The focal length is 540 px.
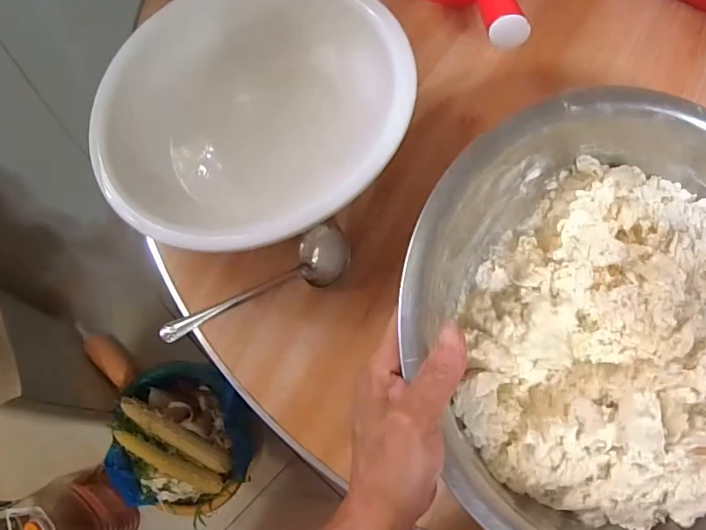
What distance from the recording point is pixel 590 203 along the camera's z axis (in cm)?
38.6

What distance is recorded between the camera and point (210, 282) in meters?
0.46

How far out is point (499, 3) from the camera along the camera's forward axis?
40.6 cm

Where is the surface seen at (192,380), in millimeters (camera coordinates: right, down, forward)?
(-307, 208, 960)

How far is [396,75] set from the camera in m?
0.42

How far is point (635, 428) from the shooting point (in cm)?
29.5

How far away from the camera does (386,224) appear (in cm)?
46.3

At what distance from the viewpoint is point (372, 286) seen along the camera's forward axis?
44.4 cm

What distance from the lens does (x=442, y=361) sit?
300 mm

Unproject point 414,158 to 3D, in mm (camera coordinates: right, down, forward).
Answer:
(55, -98, 489)

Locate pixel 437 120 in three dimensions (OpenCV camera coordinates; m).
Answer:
(0.078, -0.138, 0.500)

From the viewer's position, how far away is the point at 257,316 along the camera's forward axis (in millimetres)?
444
